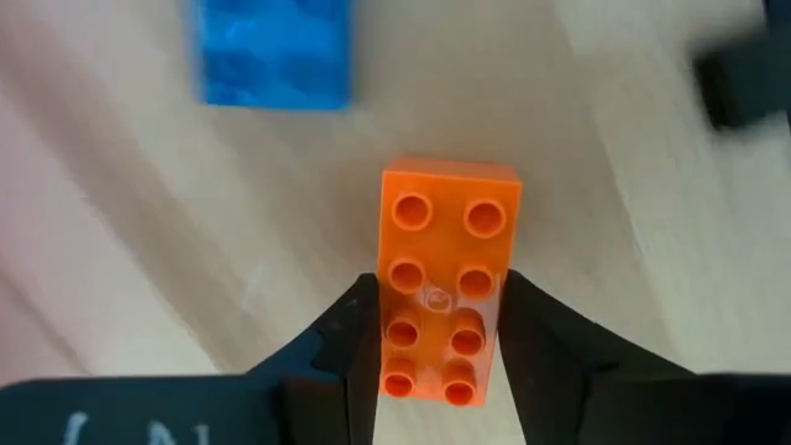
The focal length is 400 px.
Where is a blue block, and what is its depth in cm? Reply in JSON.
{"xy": [273, 42], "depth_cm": 8.7}
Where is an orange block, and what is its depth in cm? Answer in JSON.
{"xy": [449, 199], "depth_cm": 8.9}
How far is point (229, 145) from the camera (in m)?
0.111
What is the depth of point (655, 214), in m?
0.112
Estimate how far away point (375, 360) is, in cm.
8.8
